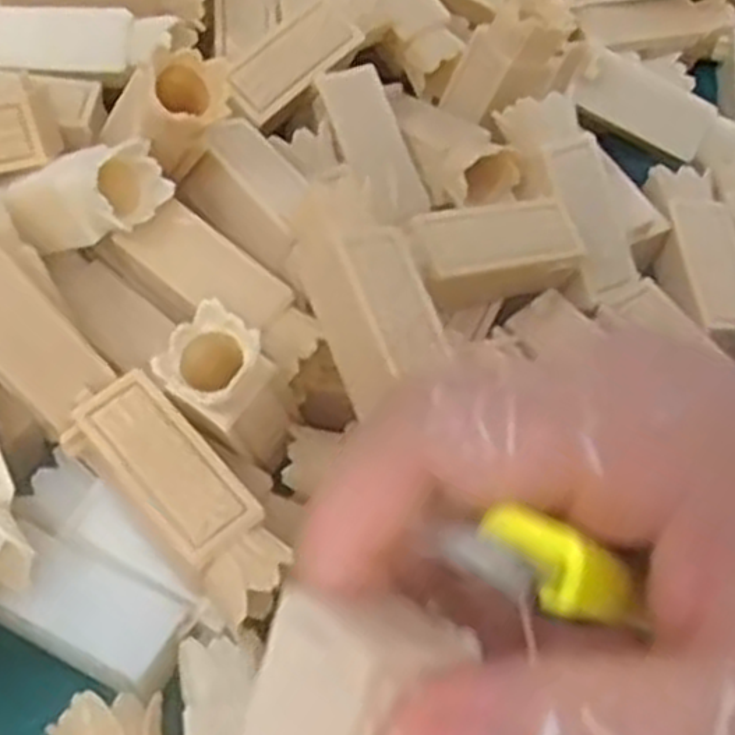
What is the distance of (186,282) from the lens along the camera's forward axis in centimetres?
27.4

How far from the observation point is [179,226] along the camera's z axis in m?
0.278

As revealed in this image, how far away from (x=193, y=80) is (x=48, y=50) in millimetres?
68

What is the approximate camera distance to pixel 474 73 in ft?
1.050

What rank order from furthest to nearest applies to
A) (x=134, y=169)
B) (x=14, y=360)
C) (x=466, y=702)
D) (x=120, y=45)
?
(x=120, y=45), (x=134, y=169), (x=14, y=360), (x=466, y=702)

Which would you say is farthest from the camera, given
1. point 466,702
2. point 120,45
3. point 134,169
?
point 120,45

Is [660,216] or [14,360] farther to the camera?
[660,216]

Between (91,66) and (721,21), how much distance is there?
21.9cm

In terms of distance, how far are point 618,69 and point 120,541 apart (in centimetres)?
20.2

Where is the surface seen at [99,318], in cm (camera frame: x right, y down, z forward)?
(-7.2, -1.3, 29.0)

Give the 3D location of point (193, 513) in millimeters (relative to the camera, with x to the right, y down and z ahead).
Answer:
(-38, 32, 241)

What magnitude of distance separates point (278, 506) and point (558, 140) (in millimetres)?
130

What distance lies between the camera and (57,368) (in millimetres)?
254

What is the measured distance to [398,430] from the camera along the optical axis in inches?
5.91

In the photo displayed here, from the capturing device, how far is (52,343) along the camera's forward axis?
0.254 metres

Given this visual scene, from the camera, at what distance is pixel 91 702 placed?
0.229m

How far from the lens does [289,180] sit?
295mm

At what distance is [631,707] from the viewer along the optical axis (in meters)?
0.137

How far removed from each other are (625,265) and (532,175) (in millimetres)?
37

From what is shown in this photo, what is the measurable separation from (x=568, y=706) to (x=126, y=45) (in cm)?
23.9

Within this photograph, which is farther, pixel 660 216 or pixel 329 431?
pixel 660 216

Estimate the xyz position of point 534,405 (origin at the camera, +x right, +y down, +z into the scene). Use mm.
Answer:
(23, 5, 148)

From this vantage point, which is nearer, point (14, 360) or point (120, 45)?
point (14, 360)
